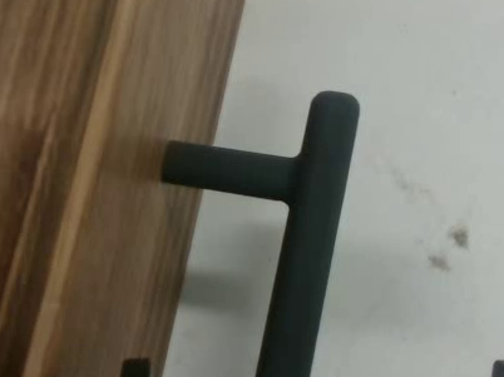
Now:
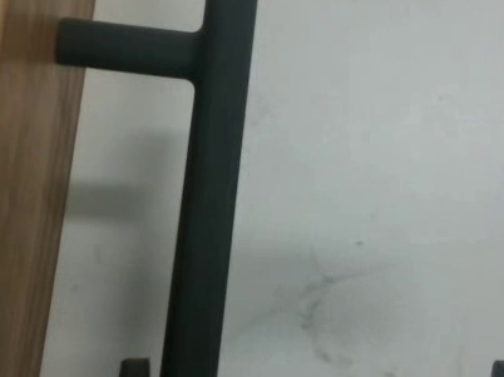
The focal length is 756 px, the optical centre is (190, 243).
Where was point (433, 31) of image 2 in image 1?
out of view
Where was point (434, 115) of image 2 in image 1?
out of view
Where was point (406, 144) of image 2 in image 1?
out of view
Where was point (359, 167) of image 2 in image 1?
out of view
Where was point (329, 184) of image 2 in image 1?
out of view
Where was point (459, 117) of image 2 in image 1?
out of view
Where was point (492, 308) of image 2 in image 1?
out of view
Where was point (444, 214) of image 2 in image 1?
out of view
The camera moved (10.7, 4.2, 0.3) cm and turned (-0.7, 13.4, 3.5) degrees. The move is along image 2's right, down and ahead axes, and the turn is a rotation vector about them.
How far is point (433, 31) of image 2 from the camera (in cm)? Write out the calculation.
In image 1: out of view, so can't triangulate
Depth by eye ≈ 29.9 cm
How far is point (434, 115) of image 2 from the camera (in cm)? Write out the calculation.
In image 1: out of view, so can't triangulate
Depth by eye ≈ 29.2 cm
